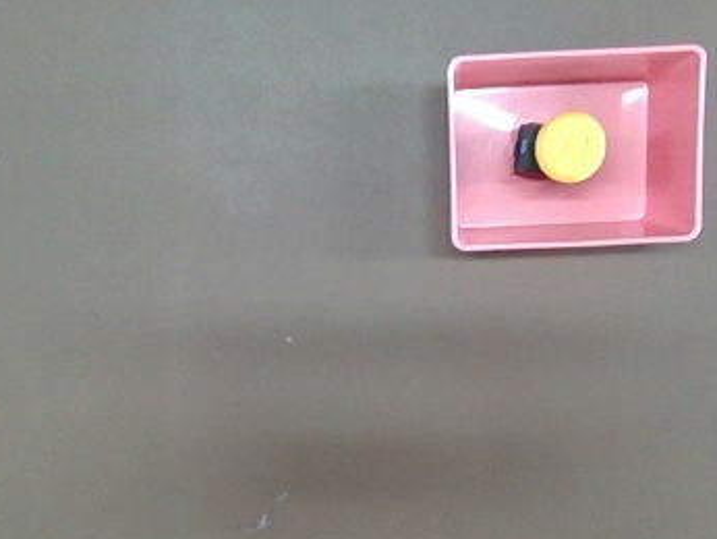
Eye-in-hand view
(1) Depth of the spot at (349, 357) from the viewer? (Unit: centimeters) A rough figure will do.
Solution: 55
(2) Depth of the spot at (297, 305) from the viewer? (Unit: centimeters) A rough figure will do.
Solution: 55
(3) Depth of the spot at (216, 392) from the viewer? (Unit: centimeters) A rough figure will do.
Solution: 55
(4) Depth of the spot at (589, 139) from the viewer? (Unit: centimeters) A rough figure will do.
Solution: 46
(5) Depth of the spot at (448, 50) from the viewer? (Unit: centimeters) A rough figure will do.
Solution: 54
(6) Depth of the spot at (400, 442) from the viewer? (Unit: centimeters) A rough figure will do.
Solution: 56
